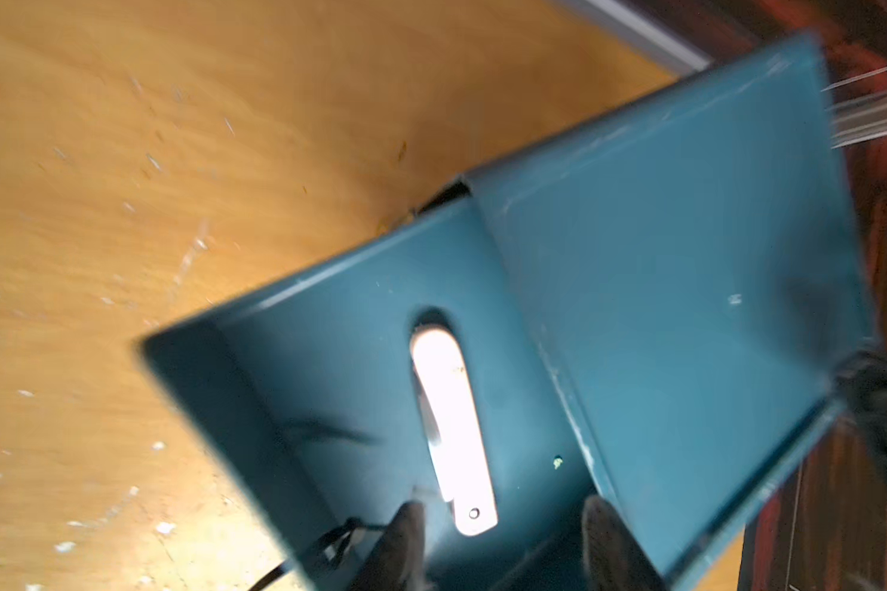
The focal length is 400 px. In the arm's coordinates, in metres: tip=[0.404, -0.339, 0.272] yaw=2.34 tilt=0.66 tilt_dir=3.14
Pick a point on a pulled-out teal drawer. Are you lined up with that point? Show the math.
Pulled-out teal drawer: pixel (345, 365)
Where the gripper would land if it went straight down: (390, 405)
Offset right in the image ≈ -0.019 m
Offset up in the image ≈ 0.019 m
Image right, in the arm's axes = (cos(yaw), sin(yaw)) = (cos(2.34), sin(2.34)) = (-0.696, 0.718)
Image up, in the arm's axes = (-sin(yaw), cos(yaw)) = (-0.718, -0.696)
Move = offset right * image right + offset up * image up = -0.019 * (-0.696, 0.718) + 0.019 * (-0.718, -0.696) = (0.000, -0.027) m
Goal = tip + move = (0.404, -0.339) + (0.000, -0.027) = (0.404, -0.366) m
Length of the move = sqrt(0.000^2 + (-0.027)^2) = 0.027 m
Lined up (within 0.02 m)? 0.027 >= 0.02, so no
